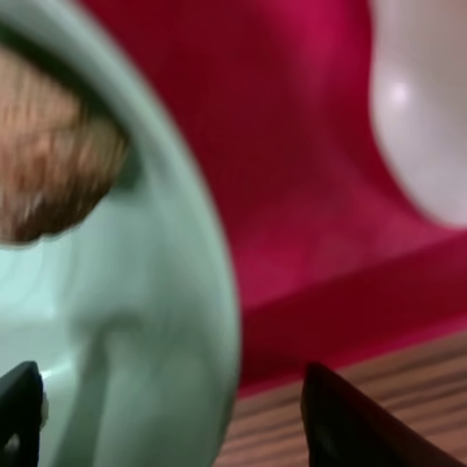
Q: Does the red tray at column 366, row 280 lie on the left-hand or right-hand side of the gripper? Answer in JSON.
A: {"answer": "right"}
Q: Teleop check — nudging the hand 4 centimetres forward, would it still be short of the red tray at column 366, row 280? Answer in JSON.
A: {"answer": false}
